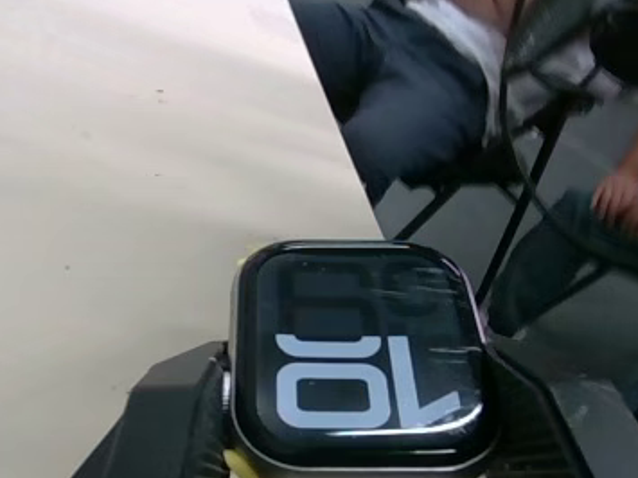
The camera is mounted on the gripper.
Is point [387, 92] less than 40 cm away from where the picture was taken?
no
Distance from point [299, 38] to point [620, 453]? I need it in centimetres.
59.0
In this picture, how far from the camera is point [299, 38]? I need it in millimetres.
623
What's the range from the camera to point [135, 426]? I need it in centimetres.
7.4
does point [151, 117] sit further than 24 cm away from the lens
yes
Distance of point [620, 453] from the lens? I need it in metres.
0.067
